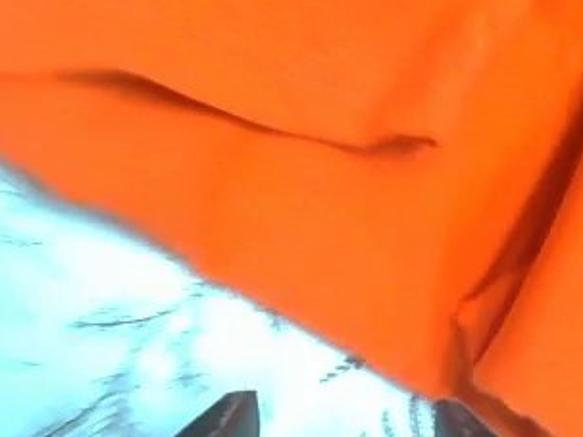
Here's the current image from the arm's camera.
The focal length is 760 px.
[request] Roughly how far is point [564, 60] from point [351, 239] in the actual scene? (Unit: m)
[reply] 0.081 m
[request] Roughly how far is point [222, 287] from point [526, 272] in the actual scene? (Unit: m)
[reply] 0.080 m
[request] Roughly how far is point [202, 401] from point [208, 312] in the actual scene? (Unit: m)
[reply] 0.021 m
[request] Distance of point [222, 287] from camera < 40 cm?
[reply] Yes
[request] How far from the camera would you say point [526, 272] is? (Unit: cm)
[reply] 19.6 cm
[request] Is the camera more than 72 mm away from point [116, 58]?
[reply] Yes
